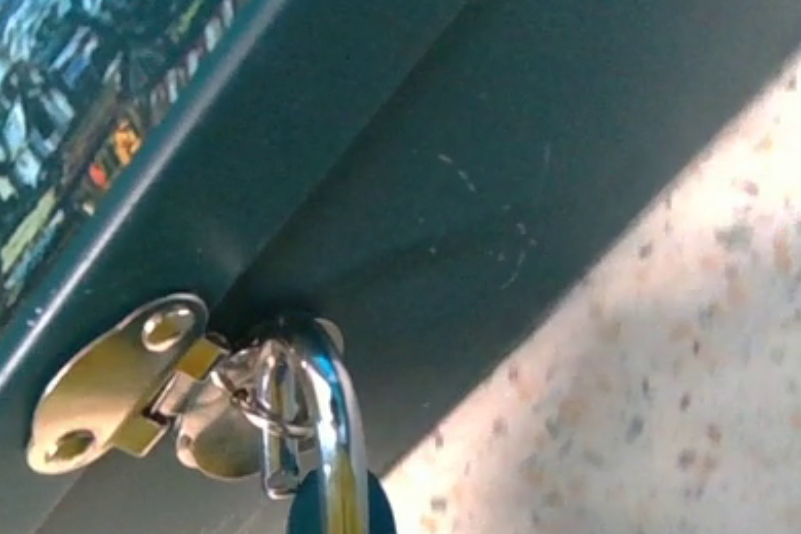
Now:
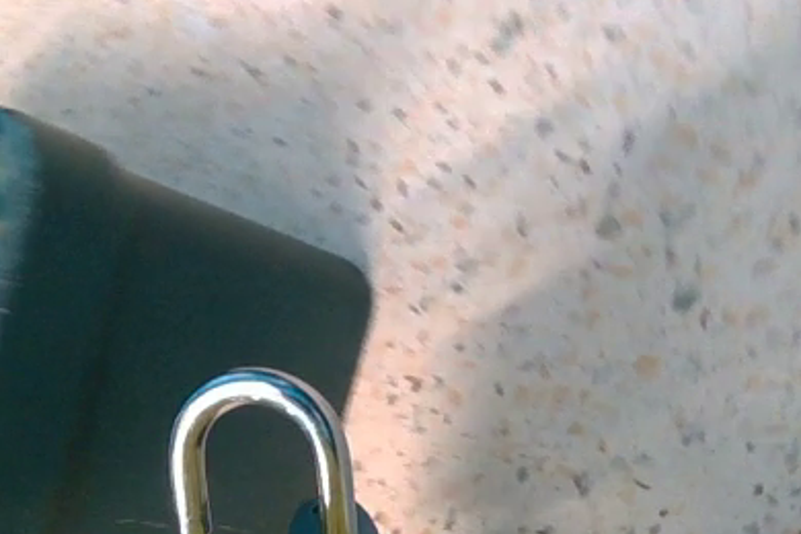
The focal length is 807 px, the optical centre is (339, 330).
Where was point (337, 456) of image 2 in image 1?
moved
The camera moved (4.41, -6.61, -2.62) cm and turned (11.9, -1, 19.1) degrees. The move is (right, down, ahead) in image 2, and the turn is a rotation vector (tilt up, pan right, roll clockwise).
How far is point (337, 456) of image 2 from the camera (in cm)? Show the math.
Match in image 1: it moved, so can't triangulate
Depth ~ 9.0 cm
